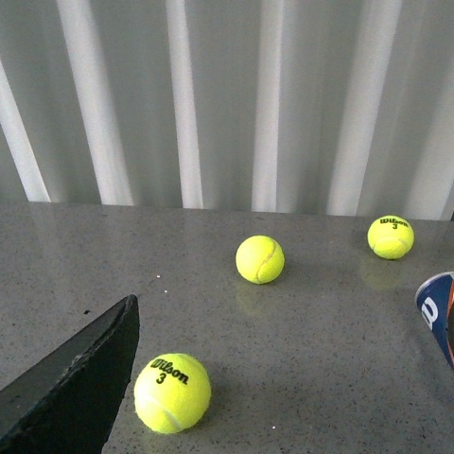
Which of the Wilson ball at column 172, row 392 or the tennis can at column 438, row 305 could be slid right, as the camera sees it, without getting any closer to the other? the tennis can
From the camera's view, a person staring at the Wilson ball at column 172, row 392 hears 'look at the tennis can at column 438, row 305'. Which way do they turn, left or right? right
